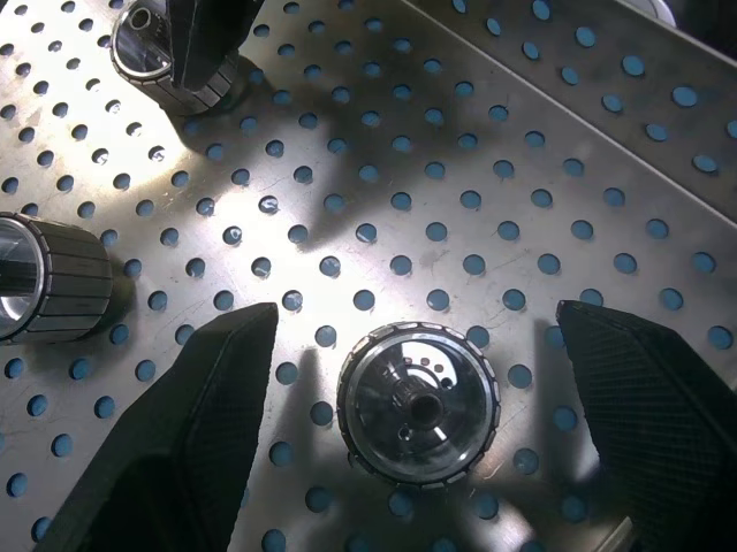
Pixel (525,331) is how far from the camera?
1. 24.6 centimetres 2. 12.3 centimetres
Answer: 2. 12.3 centimetres
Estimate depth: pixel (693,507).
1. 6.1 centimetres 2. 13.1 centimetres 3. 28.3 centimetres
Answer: 1. 6.1 centimetres
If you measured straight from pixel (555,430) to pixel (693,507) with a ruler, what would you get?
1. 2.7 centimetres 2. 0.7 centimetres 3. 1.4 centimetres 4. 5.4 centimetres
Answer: 4. 5.4 centimetres
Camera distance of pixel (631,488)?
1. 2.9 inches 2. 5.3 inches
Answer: 1. 2.9 inches
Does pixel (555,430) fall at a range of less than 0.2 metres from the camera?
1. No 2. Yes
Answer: 2. Yes
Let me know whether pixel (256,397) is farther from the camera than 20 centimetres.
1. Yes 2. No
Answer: 2. No
